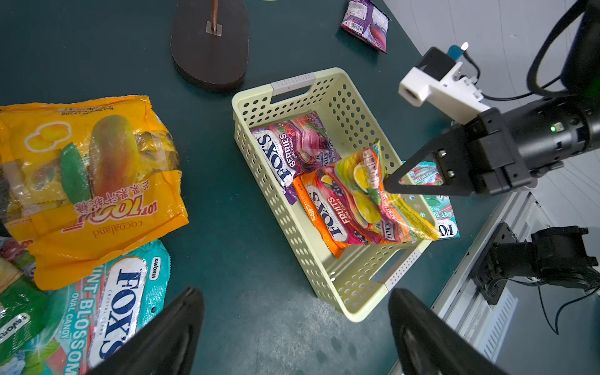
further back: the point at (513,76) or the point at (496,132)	point at (513,76)
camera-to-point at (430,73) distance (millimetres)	210
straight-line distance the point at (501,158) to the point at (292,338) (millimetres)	296
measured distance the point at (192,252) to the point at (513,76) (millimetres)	817
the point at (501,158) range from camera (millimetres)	181
